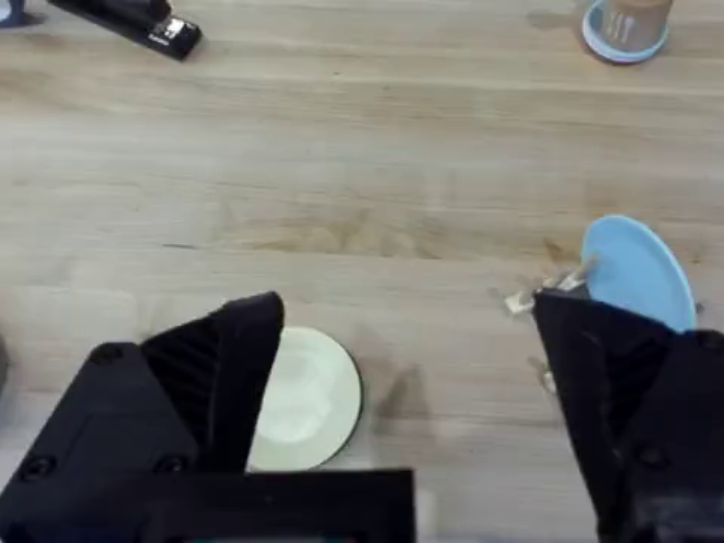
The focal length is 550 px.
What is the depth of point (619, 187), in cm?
50.3
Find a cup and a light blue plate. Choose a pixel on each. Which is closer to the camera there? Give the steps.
Cup: pixel (634, 21), depth: about 50.3 cm
Light blue plate: pixel (637, 281), depth: about 39.8 cm
Compare the depths: 39.8 < 50.3
Answer: light blue plate
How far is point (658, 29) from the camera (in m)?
0.515
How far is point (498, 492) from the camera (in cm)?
42.1
